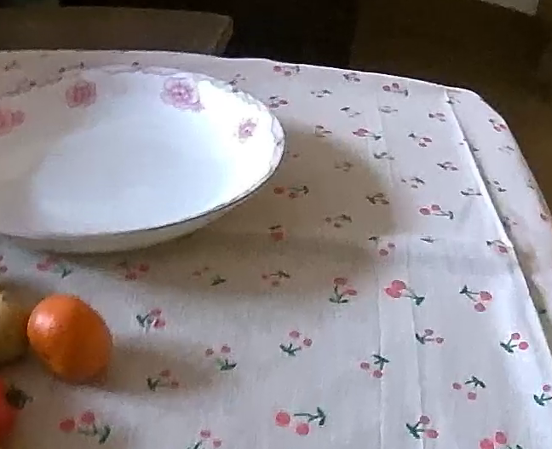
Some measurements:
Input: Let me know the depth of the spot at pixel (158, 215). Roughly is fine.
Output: 314 mm.
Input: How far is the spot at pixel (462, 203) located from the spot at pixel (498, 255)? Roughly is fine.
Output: 55 mm.
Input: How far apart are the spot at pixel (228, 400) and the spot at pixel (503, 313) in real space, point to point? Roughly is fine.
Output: 140 mm.
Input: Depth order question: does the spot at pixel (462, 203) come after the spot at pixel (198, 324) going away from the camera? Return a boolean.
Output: True
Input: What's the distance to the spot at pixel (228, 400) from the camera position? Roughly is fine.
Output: 234 mm.
